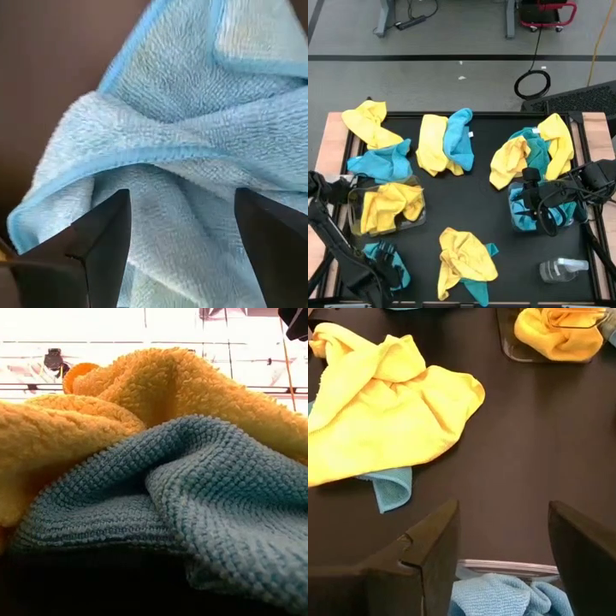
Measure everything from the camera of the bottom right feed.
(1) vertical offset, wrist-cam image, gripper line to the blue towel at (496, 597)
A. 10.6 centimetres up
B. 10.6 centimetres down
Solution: B. 10.6 centimetres down
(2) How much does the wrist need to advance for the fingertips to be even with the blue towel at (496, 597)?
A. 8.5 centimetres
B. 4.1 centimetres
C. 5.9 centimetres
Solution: C. 5.9 centimetres
